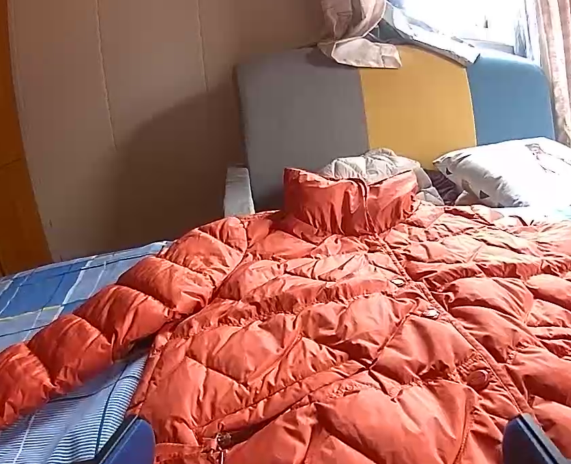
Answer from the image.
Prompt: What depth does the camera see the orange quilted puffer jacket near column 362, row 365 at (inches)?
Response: 12.0 in.

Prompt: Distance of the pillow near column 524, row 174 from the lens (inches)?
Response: 37.1 in.

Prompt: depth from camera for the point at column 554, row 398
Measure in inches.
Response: 8.3 in.

